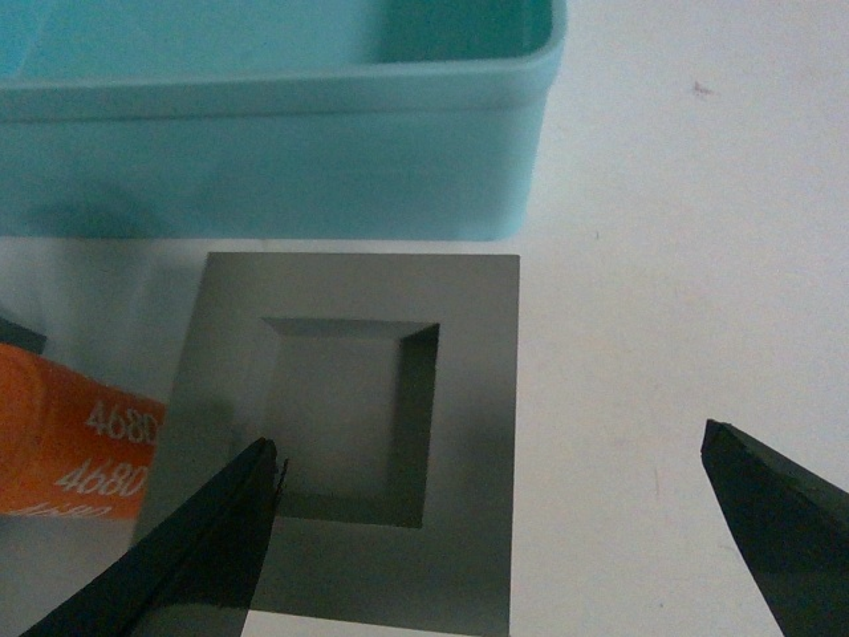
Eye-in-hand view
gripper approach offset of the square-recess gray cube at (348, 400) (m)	0.037
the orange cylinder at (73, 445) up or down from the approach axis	down
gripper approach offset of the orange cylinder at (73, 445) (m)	0.035
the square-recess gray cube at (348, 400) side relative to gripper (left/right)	left
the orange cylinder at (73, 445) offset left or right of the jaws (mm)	107 to the left
